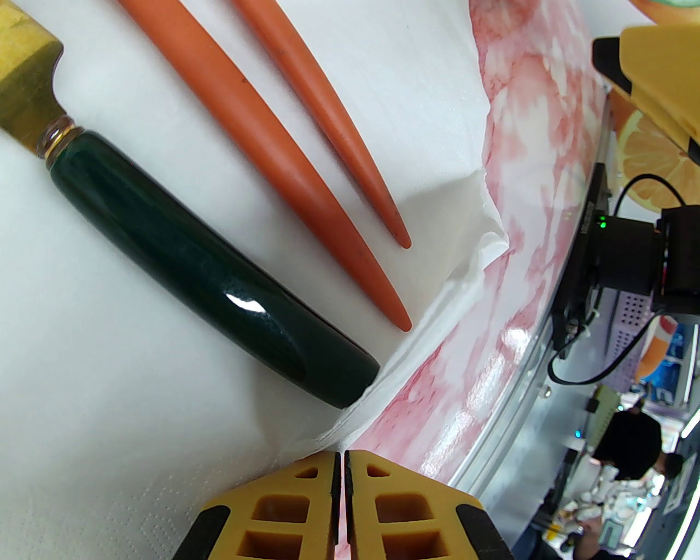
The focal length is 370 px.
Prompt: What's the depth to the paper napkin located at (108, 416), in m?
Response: Its depth is about 0.051 meters.

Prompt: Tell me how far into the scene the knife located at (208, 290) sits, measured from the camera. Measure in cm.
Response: Roughly 5.4 centimeters from the viewpoint.

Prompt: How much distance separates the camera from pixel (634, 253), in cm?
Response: Depth: 21.3 centimeters.

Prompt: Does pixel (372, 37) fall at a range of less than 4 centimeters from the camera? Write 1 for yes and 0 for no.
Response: 0

